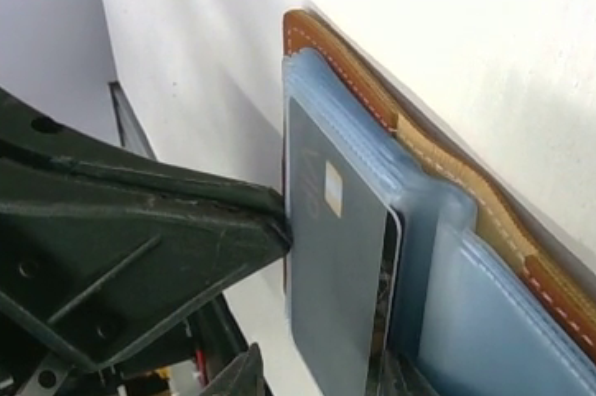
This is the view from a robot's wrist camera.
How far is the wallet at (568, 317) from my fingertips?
~2.6 in

